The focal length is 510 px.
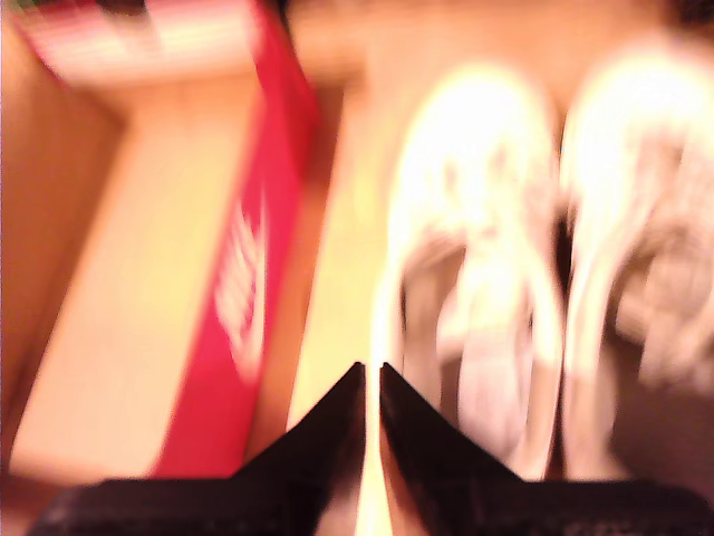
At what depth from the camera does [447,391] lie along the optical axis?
283 millimetres

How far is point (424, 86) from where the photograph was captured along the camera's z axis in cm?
37.3

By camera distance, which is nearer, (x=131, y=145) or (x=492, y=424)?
(x=492, y=424)

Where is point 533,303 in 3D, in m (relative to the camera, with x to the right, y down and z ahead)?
(0.096, 0.020, 0.286)

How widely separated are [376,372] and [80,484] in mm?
215

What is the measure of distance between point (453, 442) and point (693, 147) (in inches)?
11.18

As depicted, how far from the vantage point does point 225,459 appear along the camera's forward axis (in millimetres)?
284

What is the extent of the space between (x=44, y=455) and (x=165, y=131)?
0.883 feet

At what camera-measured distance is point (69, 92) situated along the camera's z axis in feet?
1.361

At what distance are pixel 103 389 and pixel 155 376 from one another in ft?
0.145

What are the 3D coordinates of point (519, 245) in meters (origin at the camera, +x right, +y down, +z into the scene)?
(0.092, -0.014, 0.301)

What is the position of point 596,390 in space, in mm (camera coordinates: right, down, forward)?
(118, 62, 258)

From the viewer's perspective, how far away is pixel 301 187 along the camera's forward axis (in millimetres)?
371

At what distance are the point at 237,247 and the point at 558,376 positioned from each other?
187 millimetres

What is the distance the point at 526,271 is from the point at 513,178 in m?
0.065

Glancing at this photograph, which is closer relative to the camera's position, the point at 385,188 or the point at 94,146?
the point at 385,188

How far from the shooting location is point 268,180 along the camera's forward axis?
0.318 metres

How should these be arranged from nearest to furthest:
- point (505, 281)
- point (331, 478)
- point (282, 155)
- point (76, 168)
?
point (331, 478), point (505, 281), point (282, 155), point (76, 168)

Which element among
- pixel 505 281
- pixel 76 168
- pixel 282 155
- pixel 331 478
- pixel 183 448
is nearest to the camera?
pixel 331 478

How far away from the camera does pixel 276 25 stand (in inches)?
12.78

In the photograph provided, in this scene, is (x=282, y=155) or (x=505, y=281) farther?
(x=282, y=155)

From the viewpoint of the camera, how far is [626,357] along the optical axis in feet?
0.852

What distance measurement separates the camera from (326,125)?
388 millimetres
